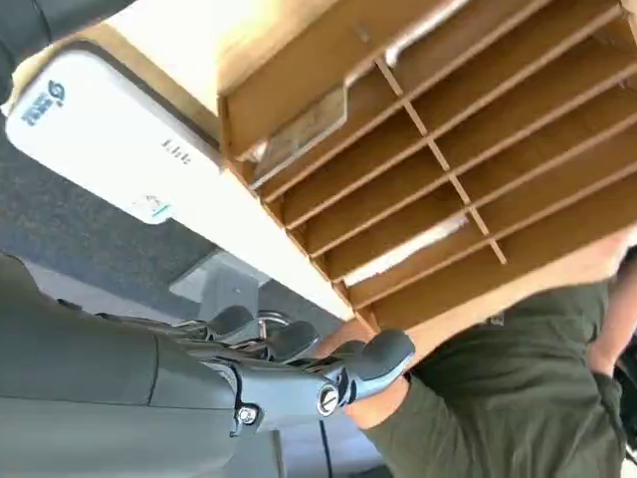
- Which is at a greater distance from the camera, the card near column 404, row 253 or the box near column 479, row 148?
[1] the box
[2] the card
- 2
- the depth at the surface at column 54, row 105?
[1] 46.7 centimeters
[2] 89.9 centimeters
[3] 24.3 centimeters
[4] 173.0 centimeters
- 3
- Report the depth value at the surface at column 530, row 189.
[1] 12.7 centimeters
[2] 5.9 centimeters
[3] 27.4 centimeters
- 3
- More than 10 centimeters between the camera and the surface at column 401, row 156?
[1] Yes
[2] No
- 1
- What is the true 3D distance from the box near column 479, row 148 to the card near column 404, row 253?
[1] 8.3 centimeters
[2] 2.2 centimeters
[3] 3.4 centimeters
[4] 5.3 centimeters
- 1
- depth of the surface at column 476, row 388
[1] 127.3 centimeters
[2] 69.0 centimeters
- 2
